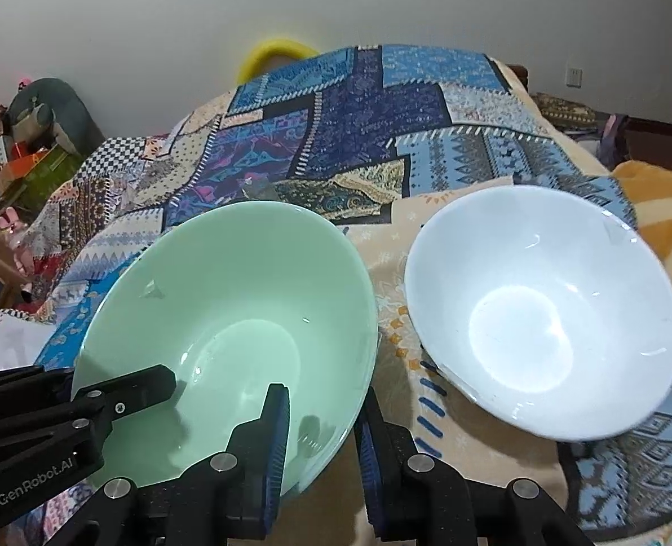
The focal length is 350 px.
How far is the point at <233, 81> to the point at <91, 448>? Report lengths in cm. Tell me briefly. The point at <233, 81> and the point at <91, 448> sit about 142.1 cm from each other.
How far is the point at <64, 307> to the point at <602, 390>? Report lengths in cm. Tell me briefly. The point at <64, 307> and the point at <602, 390> sit about 65.3 cm from each other.
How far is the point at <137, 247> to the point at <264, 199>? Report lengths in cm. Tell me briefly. The point at <137, 247> and the point at <264, 199> sit about 23.7 cm from each other.
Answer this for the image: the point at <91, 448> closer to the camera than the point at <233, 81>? Yes
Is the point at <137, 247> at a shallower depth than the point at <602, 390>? No
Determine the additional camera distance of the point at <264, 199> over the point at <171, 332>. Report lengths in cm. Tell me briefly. In this image, the point at <264, 199> is behind the point at <171, 332> by roughly 19.0 cm.
